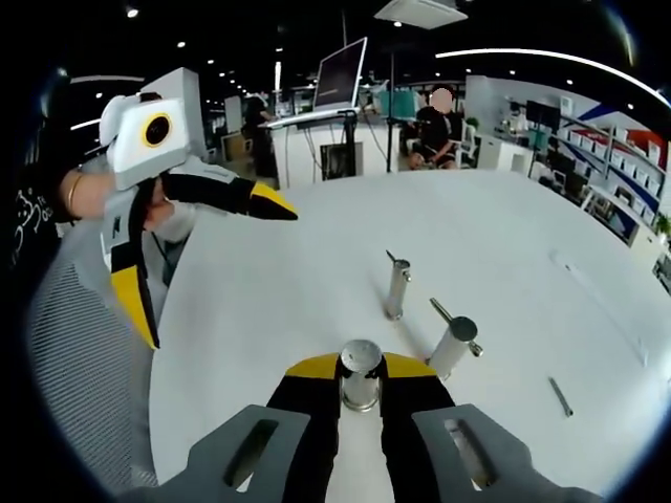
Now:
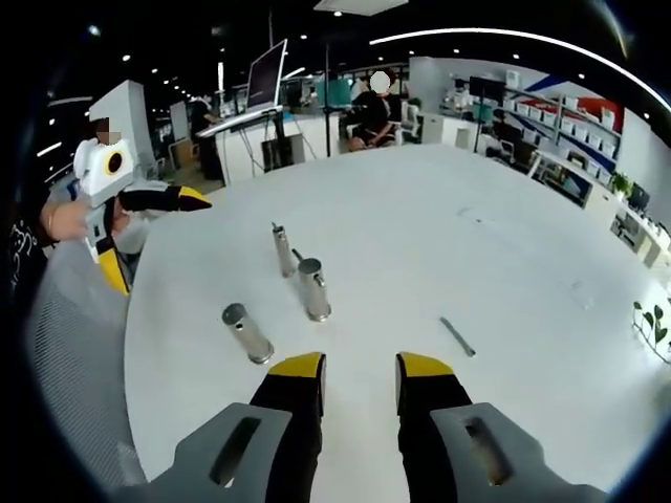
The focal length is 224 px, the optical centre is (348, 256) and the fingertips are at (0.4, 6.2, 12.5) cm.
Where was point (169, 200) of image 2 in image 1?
[234, 198]
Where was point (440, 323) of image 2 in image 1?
[548, 383]
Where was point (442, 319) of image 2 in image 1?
[551, 379]
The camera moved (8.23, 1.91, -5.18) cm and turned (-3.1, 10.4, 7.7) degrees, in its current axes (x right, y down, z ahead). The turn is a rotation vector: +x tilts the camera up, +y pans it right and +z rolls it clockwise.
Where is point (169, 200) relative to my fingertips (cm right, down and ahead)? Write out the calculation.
In image 1: (234, 198)
Lens distortion: too large to triangulate
Depth ≈ 20.1 cm
Right of the camera ≈ -21.9 cm
Down from the camera ≈ -6.8 cm
From the fingertips = (right, down, depth) - fingertips = (-21.9, -6.8, 20.1) - (0.4, 6.2, 12.5) = (-22.3, -13.0, 7.6) cm
Is that point where the fingertips would close? no
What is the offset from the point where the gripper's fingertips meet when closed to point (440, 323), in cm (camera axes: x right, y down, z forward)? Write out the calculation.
In image 1: (548, 383)
Lens distortion: too large to triangulate
Depth ≈ 20.4 cm
Right of the camera ≈ 9.3 cm
Down from the camera ≈ 6.7 cm
From the fingertips = (right, down, depth) - fingertips = (9.3, 6.7, 20.4) - (0.4, 6.2, 12.5) = (8.9, 0.5, 7.9) cm
Is that point where the fingertips would close? no
